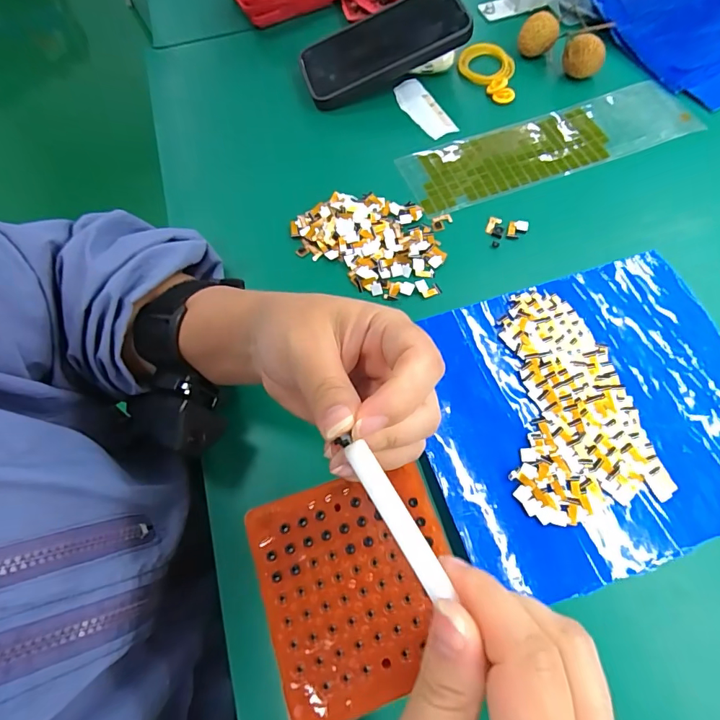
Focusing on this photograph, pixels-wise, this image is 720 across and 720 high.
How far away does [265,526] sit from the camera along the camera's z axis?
0.663 ft

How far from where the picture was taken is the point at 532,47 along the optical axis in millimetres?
434

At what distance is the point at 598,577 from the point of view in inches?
9.97

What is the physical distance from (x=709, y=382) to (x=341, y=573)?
0.28 metres

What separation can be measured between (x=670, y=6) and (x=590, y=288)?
36.9 centimetres

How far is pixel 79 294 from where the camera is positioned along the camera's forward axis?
0.840 feet

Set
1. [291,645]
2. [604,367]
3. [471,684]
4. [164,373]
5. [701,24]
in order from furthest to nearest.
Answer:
[701,24], [604,367], [164,373], [291,645], [471,684]

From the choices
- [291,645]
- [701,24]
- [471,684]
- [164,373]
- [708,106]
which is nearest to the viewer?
[471,684]

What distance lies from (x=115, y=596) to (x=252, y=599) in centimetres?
7.5

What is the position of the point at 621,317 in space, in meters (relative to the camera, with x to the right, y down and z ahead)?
(0.193, -0.031, 0.325)

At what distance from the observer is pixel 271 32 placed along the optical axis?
1.545 feet

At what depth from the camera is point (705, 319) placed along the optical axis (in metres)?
0.32

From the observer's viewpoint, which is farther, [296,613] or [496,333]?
[496,333]

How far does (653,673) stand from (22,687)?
0.981 ft

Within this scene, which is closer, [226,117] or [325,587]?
[325,587]

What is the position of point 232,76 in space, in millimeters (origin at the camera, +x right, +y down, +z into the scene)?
(-131, -292, 455)

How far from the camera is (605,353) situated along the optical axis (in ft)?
1.02

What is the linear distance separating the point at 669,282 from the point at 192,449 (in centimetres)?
36.0

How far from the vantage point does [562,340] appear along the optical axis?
31.3 cm

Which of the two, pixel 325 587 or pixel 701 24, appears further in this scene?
pixel 701 24

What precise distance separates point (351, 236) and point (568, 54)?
28.4 cm

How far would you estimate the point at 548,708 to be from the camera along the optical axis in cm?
11.0

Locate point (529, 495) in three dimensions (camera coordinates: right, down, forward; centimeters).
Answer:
(10.4, 8.3, 27.2)
